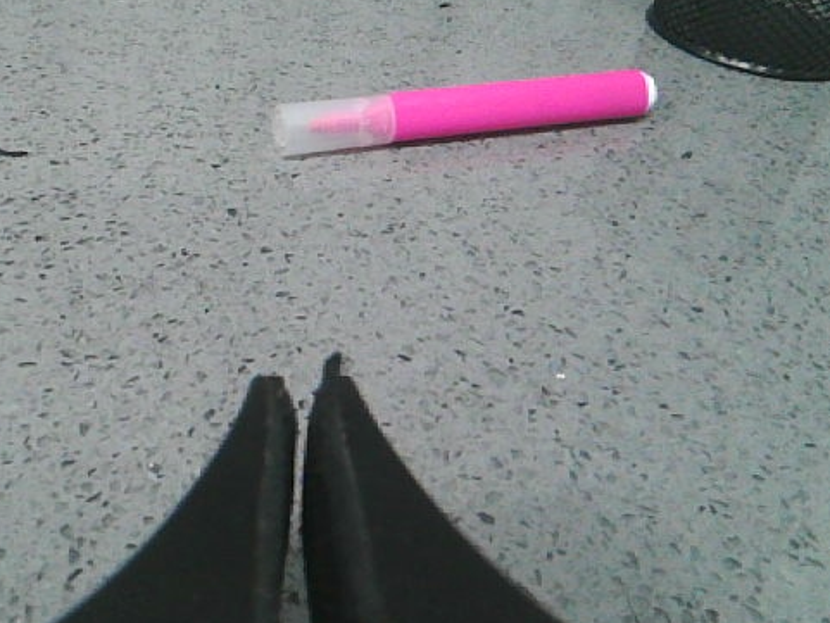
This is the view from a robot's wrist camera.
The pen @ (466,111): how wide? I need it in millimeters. roughly 16mm
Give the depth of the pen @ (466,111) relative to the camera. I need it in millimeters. roughly 261mm
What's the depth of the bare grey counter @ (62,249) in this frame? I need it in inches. roughly 8in
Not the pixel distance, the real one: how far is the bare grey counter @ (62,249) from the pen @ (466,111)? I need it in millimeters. roughly 127mm
